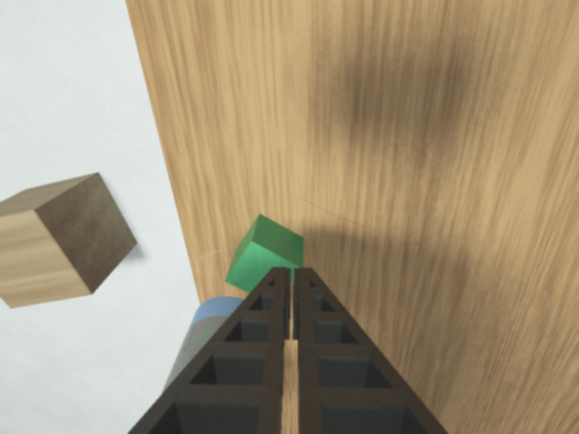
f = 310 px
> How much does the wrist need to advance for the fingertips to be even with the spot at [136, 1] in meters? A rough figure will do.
The spot at [136, 1] is 0.05 metres ahead.
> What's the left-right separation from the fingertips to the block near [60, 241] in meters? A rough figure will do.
Approximately 0.09 metres to the left.
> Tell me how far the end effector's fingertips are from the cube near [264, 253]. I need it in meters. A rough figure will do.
I'd put it at 0.03 metres.
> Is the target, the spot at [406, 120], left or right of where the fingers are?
Right, judging by the image.
